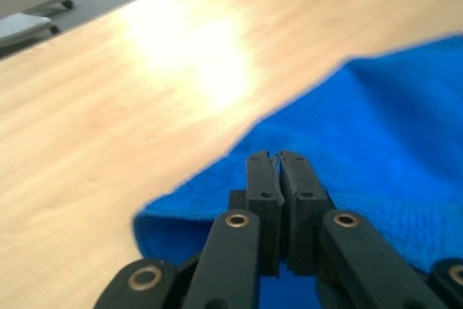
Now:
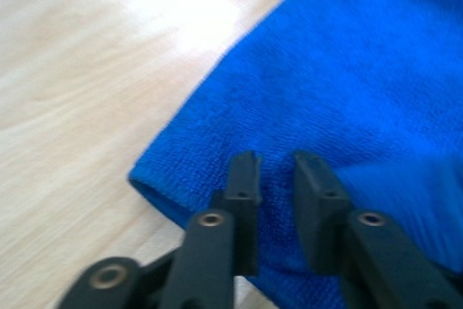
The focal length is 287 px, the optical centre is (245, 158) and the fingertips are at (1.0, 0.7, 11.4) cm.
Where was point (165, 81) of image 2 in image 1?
[194, 169]
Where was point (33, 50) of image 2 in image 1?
[87, 137]
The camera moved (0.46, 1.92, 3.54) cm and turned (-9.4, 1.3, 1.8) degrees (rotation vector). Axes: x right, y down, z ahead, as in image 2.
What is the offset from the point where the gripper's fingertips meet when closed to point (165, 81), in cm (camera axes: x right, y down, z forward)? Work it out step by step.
In image 1: (194, 169)
Lens distortion: small
Without the rotation = (194, 169) rotated by (9.4, -1.3, -1.8) degrees = (187, 123)
Parallax in y = 123 - 81 = 42 px
Pixels from centre = 123 - 158 = -35 px
Depth = (focal length * move down - pixels from centre * move ahead) / parallax = (287 * 1.92 - (-35) * 3.54) / 42 = (551.04 - (-123.9)) / 42 = 674.94 / 42 = 16.1 cm
Right of the camera = (x - centre x) * depth / focal length = (165 - 245) * 16.1 / 287 = -4.5 cm
Down from the camera = (y - centre y) * depth / focal length = (81 - 158) * 16.1 / 287 = -4.3 cm
Offset = (right, down, depth) - fingertips = (-4.5, -4.3, 16.1) - (1.0, 0.7, 11.4) = (-5.5, -5.0, 4.7) cm
Is that point where the fingertips would close? no
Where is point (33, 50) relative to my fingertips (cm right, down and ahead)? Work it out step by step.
In image 1: (87, 137)
Lens distortion: small
Without the rotation = (87, 137) rotated by (9.4, -1.3, -1.8) degrees = (73, 93)
Parallax in y = 93 - 50 = 43 px
Pixels from centre = 93 - 158 = -65 px
Depth = (focal length * move down - pixels from centre * move ahead) / parallax = (287 * 1.92 - (-65) * 3.54) / 43 = (551.04 - (-230.1)) / 43 = 781.14 / 43 = 18.2 cm
Right of the camera ≈ -13.6 cm
Down from the camera ≈ -6.9 cm
Offset = (right, down, depth) - fingertips = (-13.6, -6.9, 18.2) - (1.0, 0.7, 11.4) = (-14.6, -7.6, 6.8) cm
Is that point where the fingertips would close? no
